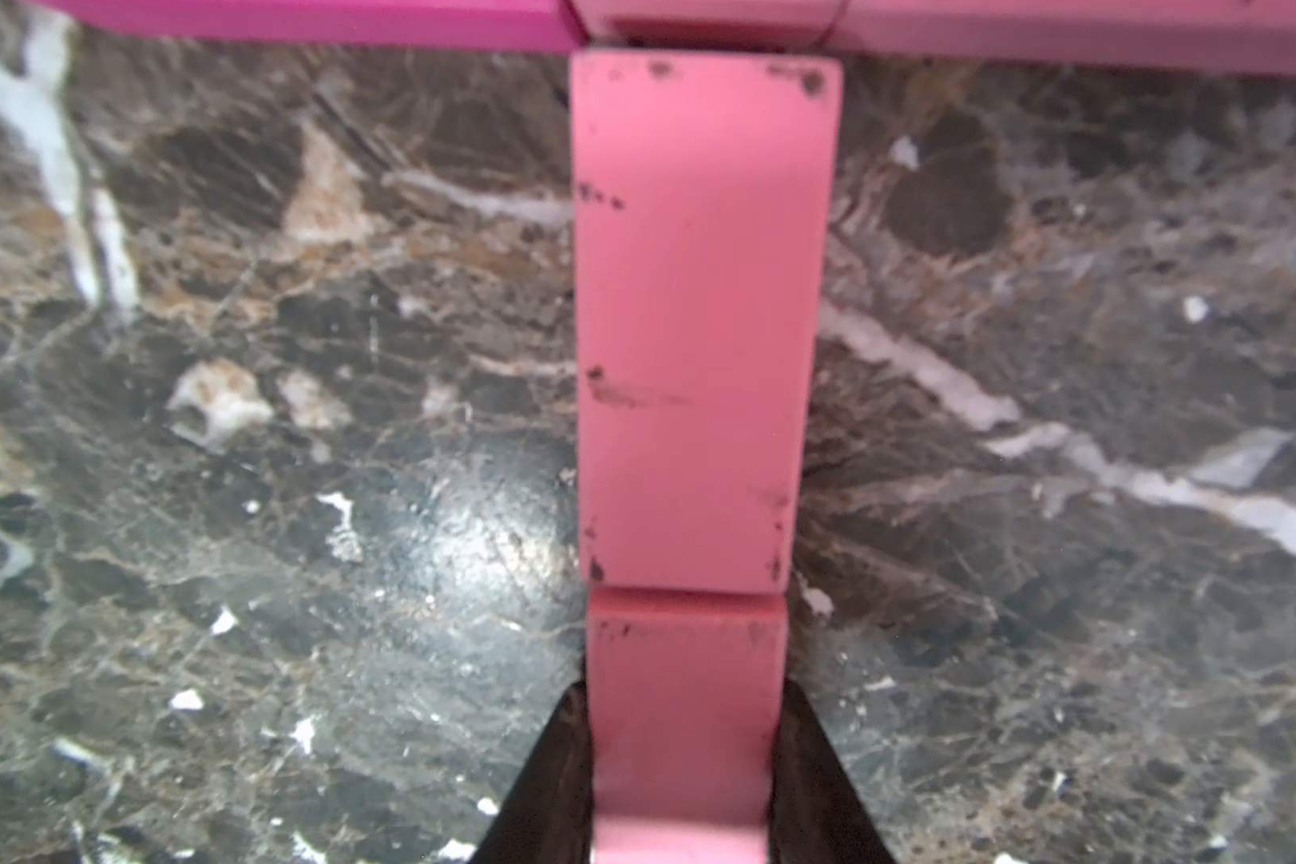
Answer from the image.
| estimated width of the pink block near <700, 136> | 2.8 cm |
